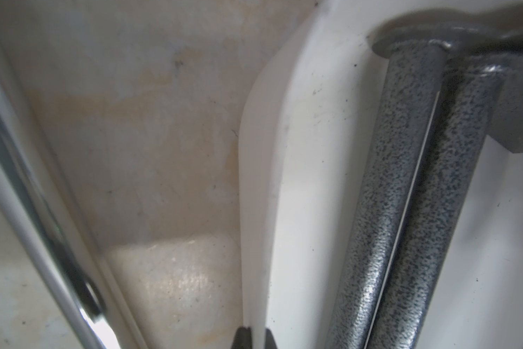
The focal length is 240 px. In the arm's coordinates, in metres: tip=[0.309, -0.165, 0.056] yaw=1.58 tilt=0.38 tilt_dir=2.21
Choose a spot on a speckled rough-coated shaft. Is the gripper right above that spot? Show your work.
Speckled rough-coated shaft: at (415, 74)
Spot straight below the gripper: (220, 270)
Offset right in the image ~ 0.067 m
Offset up in the image ~ 0.091 m
Image right, in the arm's axes = (cos(yaw), sin(yaw)) = (cos(1.58), sin(1.58)) = (-0.009, 1.000)
Image up, in the arm's axes = (-sin(yaw), cos(yaw)) = (-1.000, -0.009)
Move = offset right * image right + offset up * image up = 0.067 * (-0.009, 1.000) + 0.091 * (-1.000, -0.009) = (-0.092, 0.066) m
New position = tip + move = (0.309, -0.165) + (-0.092, 0.066) = (0.217, -0.099) m
Distance to move = sqrt((-0.092)**2 + 0.066**2) = 0.113 m
Lined up (within 0.02 m)? 0.113 >= 0.02, so no
